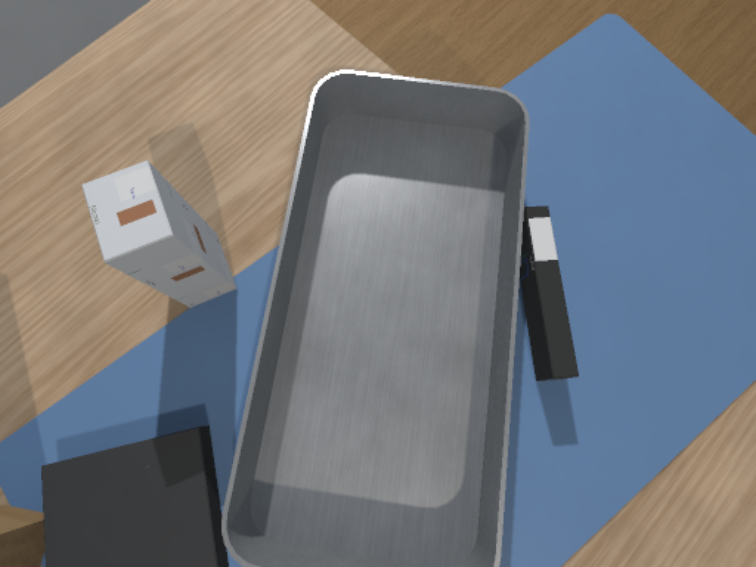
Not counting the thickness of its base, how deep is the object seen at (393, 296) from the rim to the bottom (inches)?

1.9

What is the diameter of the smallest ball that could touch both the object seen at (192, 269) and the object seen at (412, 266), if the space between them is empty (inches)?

1.6

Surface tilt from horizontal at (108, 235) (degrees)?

0

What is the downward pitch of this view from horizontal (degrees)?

75

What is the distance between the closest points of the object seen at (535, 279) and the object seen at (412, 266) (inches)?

0.2

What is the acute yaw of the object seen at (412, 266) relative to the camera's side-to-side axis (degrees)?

82

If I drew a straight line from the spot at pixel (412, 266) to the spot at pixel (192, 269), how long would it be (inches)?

6.2

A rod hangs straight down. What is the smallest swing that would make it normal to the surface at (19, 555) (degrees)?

90

